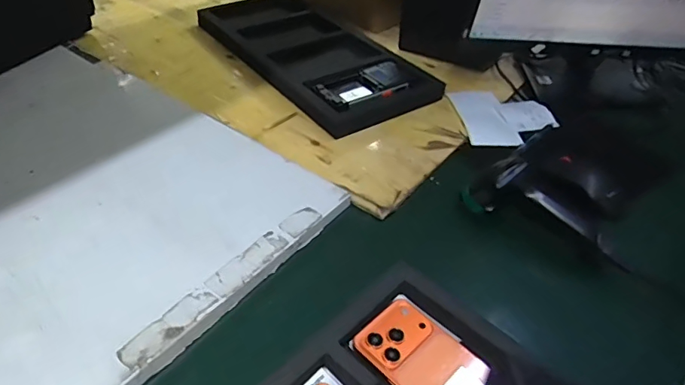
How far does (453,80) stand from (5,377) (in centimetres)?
77.9

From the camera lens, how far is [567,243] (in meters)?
0.567

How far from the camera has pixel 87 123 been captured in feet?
2.184

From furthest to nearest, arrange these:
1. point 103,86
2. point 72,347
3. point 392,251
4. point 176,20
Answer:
point 176,20 → point 103,86 → point 392,251 → point 72,347

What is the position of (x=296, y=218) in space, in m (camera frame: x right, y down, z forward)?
(-0.054, 0.030, 0.565)

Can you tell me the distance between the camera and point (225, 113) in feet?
2.472

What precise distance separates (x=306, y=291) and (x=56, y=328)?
0.239m

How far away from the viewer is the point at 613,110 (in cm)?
87.6

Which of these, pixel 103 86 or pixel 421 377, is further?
pixel 103 86

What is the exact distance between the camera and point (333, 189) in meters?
0.605

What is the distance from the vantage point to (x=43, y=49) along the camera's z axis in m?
0.838

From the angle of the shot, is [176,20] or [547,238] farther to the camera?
[176,20]

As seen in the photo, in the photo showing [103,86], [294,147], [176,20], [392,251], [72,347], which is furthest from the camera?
[176,20]

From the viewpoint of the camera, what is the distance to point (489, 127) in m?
0.755

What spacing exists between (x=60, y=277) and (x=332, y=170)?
34.5 centimetres

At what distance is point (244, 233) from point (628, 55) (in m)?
0.704

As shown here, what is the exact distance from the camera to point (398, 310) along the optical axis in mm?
486

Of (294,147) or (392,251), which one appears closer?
(392,251)

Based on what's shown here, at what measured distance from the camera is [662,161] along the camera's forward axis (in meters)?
0.759

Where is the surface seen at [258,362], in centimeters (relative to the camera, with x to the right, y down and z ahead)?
(-7.9, 15.8, 45.4)

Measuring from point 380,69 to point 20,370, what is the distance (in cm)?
64.9

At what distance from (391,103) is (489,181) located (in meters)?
0.229

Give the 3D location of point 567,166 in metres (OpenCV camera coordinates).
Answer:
(0.295, -0.035, 0.665)
